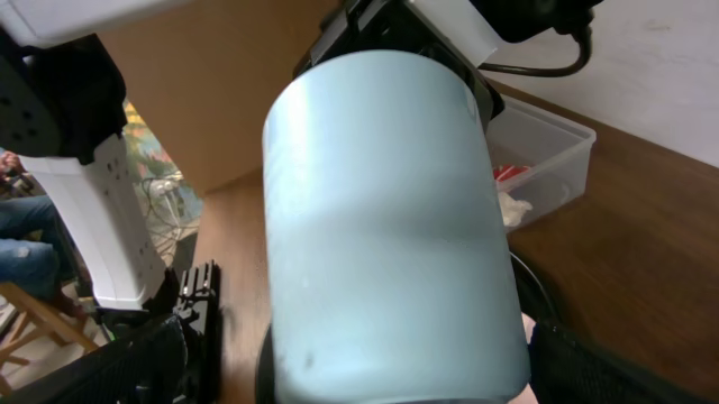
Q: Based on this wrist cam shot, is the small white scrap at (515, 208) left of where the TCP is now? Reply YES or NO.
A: NO
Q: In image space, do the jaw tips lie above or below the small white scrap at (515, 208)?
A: Below.
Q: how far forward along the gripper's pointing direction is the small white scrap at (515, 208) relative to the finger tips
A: Roughly 0.367 m.
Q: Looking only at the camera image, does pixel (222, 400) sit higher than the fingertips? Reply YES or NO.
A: NO.
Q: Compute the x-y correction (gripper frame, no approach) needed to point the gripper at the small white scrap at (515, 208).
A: Right by 0.208 m and down by 0.138 m.
